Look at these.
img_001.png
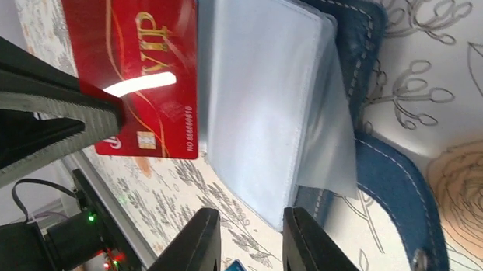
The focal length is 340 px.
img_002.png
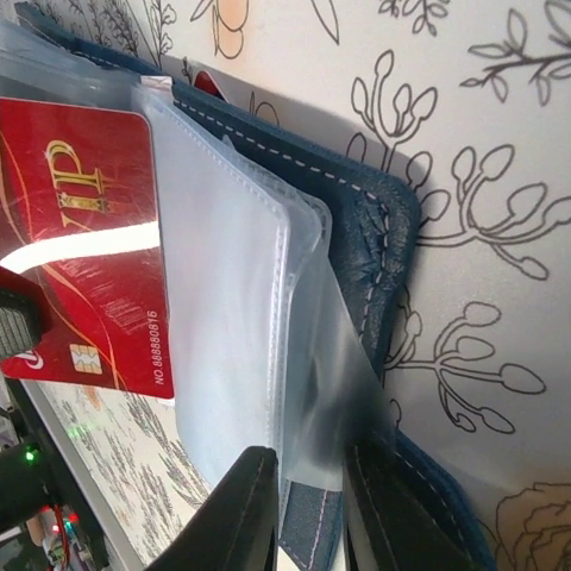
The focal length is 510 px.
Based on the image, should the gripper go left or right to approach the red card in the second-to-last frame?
Left.
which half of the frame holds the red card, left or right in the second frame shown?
Left.
